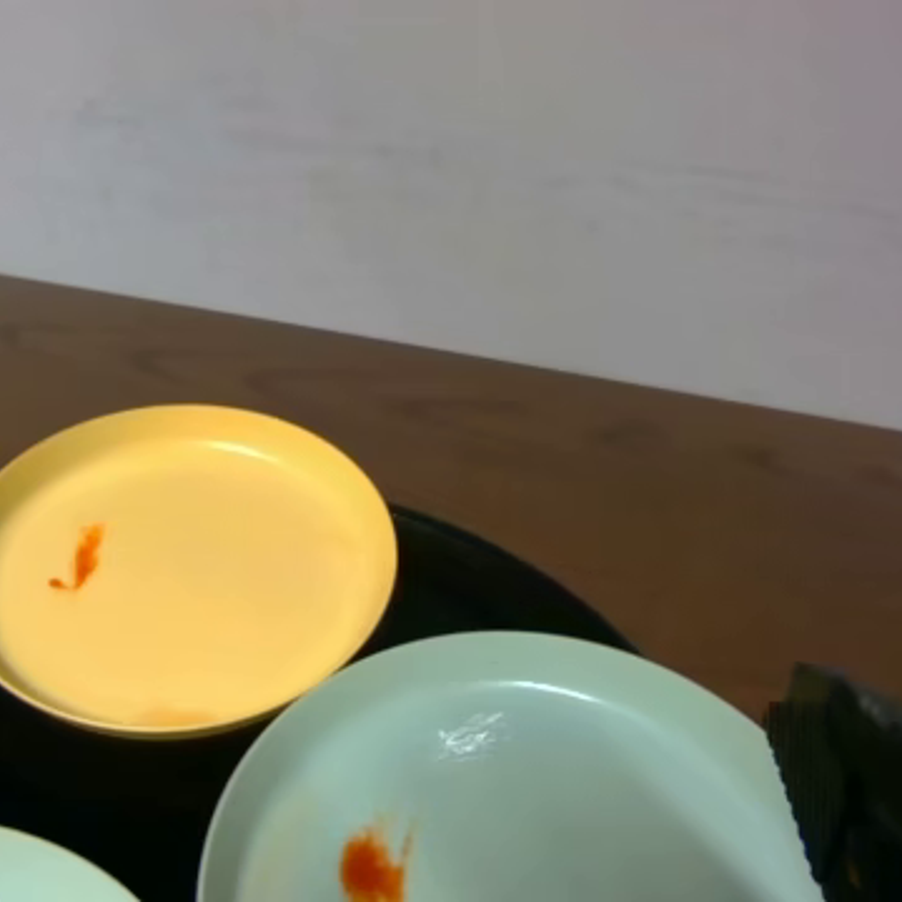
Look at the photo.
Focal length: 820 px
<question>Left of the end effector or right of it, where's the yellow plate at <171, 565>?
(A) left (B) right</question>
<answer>(A) left</answer>
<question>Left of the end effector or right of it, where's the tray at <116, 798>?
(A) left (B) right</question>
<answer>(A) left</answer>
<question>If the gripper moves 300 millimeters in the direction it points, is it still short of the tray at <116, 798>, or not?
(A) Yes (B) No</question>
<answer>(B) No</answer>
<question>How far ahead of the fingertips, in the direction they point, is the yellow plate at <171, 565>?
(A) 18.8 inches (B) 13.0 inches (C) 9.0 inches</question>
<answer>(C) 9.0 inches</answer>
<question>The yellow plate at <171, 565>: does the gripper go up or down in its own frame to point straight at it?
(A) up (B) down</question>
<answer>(B) down</answer>
